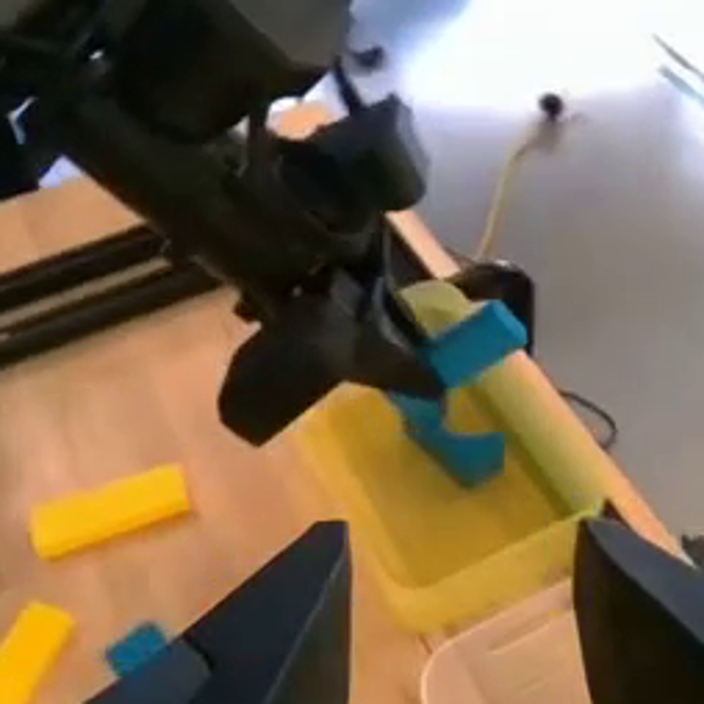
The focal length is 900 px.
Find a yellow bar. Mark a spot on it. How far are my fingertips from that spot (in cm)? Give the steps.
Where the fingertips would meet: pixel (477, 554), depth ≈ 10.9 cm
Yellow bar: pixel (98, 514), depth ≈ 53.3 cm
Ahead = object depth − fingertip depth = 53.3 − 10.9 = 42.4 cm
Right of the fingertips ≈ -18.3 cm
Down from the fingertips ≈ 4.8 cm
Straight-line distance = √(ahead² + right² + down²) = √(42.4² + (-18.3)² + 4.8²) = 46.4 cm
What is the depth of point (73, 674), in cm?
48.2
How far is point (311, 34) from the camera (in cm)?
34.6
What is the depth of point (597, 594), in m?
0.095
